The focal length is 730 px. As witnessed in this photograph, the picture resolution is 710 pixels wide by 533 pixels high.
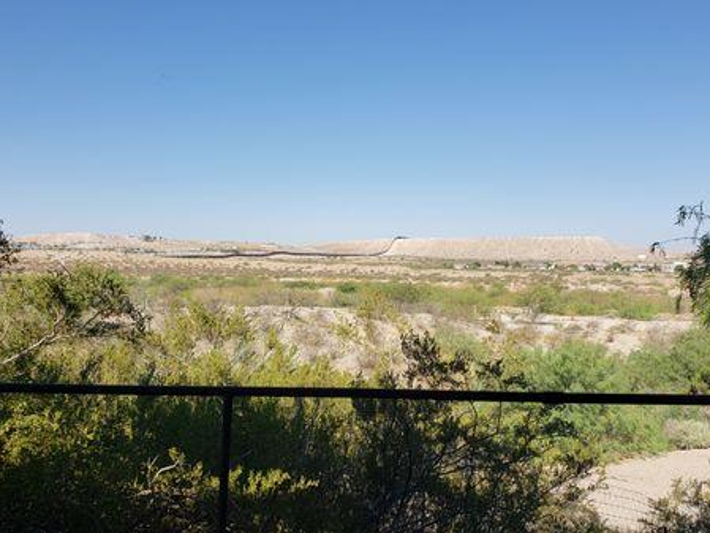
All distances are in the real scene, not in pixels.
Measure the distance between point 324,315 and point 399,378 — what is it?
1364 cm

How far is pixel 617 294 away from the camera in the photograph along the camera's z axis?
38644 mm

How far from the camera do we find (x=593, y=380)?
14.3 m

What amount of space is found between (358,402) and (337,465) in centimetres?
53

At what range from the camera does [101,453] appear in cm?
573

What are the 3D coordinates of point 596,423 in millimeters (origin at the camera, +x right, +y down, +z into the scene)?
(4275, 2768, 12811)

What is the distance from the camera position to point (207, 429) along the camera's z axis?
6244 mm

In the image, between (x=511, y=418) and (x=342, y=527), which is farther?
(x=511, y=418)

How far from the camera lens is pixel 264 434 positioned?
6.22m

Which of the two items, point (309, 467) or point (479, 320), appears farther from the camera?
point (479, 320)

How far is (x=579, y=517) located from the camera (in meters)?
6.98

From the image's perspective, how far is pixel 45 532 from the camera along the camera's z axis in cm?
508

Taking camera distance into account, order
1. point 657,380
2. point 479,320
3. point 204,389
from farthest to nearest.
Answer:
point 479,320
point 657,380
point 204,389

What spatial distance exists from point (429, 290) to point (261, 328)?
2302 centimetres

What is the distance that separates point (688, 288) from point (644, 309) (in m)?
28.2

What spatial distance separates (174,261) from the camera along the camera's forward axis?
60616 millimetres

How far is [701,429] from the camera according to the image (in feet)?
47.3

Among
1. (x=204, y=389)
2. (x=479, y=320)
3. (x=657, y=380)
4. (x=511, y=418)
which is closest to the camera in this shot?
(x=204, y=389)

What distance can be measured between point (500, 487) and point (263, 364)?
3738mm

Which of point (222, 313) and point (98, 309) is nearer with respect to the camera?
point (98, 309)

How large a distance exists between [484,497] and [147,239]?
157 feet

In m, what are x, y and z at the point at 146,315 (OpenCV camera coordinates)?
(-2.55, 0.60, 8.90)

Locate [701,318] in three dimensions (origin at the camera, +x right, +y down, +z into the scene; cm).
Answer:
(395, 60, 825)
